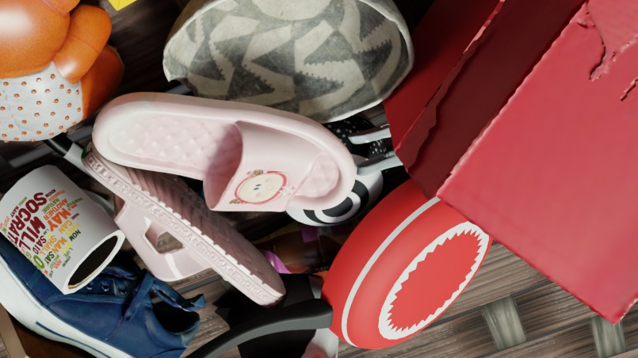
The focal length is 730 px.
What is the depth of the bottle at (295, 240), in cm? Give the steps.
Edges: (224, 214), (365, 213)
Actual size across the view ≈ 14.5 cm
Apparent size = √((365 - 224)² + (214 - 213)²) = 141 px
Depth = focal length · actual size / apparent size = 730 · 14.5 / 141 = 75.1 cm
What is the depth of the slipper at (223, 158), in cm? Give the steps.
Edges: (92, 140), (356, 171)
Actual size across the view ≈ 21.3 cm
Apparent size = √((356 - 92)² + (171 - 140)²) = 266 px
Depth = focal length · actual size / apparent size = 730 · 21.3 / 266 = 58.5 cm
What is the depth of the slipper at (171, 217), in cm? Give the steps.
Edges: (92, 149), (279, 300)
Actual size across the view ≈ 22.0 cm
Apparent size = √((279 - 92)² + (300 - 149)²) = 240 px
Depth = focal length · actual size / apparent size = 730 · 22.0 / 240 = 66.9 cm
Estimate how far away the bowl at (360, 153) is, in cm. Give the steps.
Edges: (364, 116), (315, 226)
Actual size across the view ≈ 11.3 cm
Apparent size = √((364 - 315)² + (226 - 116)²) = 120 px
Depth = focal length · actual size / apparent size = 730 · 11.3 / 120 = 68.7 cm
